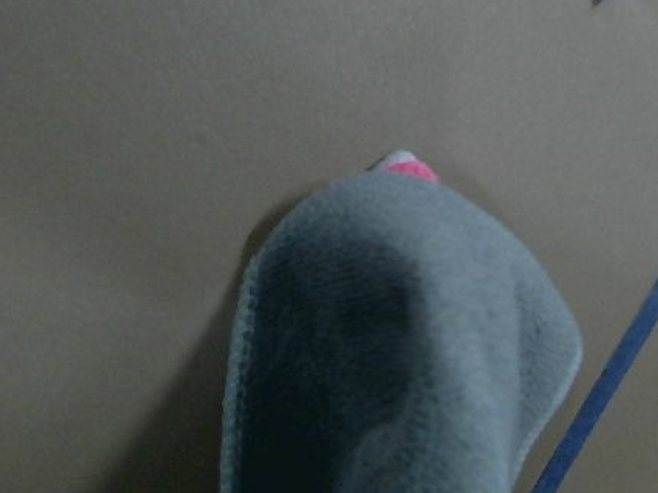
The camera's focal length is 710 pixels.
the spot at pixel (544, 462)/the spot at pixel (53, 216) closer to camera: the spot at pixel (53, 216)
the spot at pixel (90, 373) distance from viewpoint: 20.1 centimeters
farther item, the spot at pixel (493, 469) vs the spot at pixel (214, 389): the spot at pixel (214, 389)
